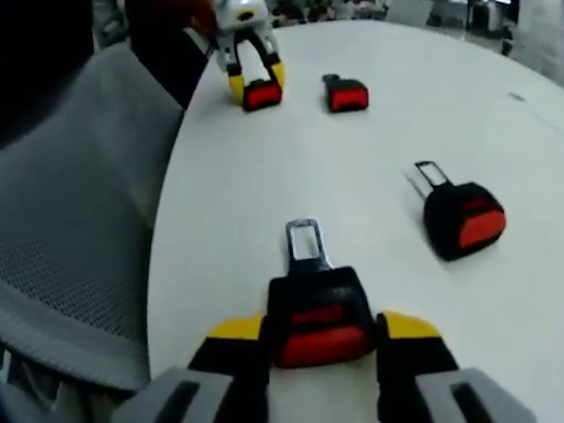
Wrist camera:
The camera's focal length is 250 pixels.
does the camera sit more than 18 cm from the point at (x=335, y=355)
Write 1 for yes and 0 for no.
0
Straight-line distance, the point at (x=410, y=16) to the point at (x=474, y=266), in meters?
approx. 1.675 m
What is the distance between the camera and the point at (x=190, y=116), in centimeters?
approx. 36.9 cm
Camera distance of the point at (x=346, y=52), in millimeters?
approx. 530 mm
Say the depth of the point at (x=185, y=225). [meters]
approx. 0.197 m
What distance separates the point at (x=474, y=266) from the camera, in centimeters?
approx. 12.1 cm
